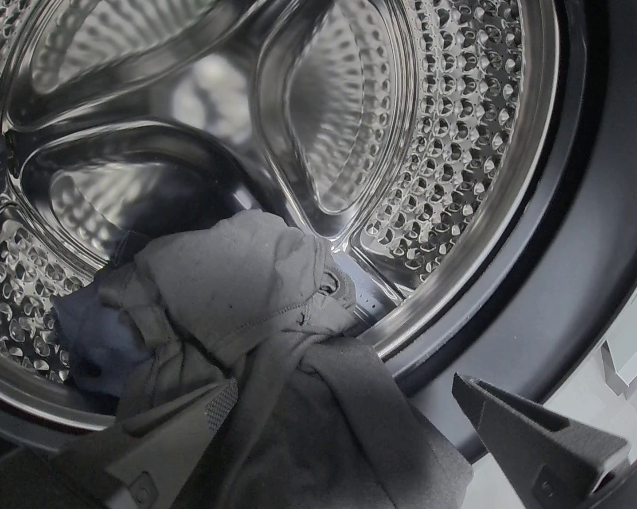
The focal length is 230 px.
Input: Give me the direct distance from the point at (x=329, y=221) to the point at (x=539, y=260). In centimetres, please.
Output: 27.7
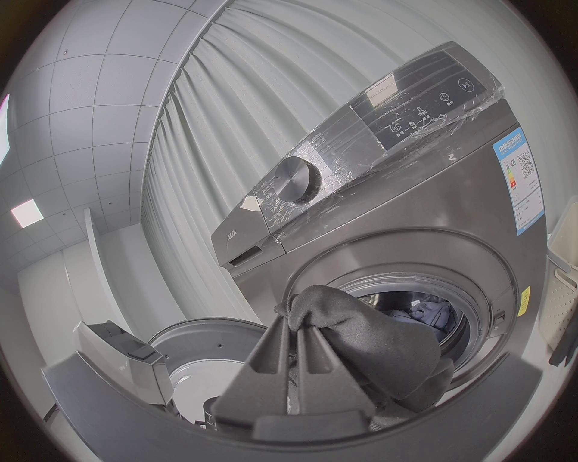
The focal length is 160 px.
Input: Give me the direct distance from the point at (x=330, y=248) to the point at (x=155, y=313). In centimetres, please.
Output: 381.9
